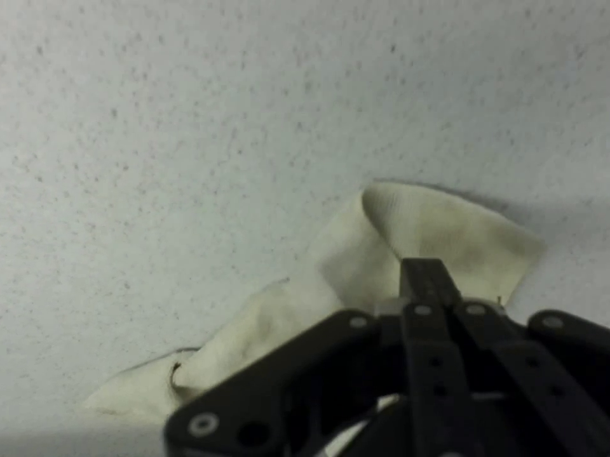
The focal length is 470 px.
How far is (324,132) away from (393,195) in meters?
0.04

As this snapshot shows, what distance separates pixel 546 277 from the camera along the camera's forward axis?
0.27 meters

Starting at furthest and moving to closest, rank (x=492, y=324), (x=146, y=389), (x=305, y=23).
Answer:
(x=146, y=389) > (x=305, y=23) > (x=492, y=324)

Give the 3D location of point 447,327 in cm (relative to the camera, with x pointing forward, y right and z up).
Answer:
(11.9, 3.7, -2.6)

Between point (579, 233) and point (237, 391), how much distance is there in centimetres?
22.5

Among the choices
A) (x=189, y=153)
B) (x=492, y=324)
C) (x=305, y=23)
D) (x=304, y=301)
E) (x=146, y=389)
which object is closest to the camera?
(x=492, y=324)

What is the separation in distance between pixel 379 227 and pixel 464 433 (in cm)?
15.7

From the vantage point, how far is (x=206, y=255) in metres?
0.26

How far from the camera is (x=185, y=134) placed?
0.21 meters

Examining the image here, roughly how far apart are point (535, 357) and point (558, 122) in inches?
5.92

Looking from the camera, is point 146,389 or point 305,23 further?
point 146,389

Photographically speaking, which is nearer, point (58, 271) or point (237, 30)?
point (237, 30)

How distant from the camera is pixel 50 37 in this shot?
19.1 centimetres

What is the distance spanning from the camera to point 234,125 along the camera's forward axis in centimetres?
21.1

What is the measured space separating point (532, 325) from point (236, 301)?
0.640ft

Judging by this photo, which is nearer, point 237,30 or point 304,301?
point 237,30

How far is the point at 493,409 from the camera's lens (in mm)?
90

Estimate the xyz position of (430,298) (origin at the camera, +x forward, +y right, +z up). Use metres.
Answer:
(0.134, 0.037, -0.020)

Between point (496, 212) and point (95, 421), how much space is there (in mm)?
326

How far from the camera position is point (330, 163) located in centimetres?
22.2

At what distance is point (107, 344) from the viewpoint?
30.9 centimetres

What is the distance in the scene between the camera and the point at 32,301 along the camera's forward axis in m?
0.28

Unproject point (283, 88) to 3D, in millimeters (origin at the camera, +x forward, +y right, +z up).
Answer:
(200, -9, 60)
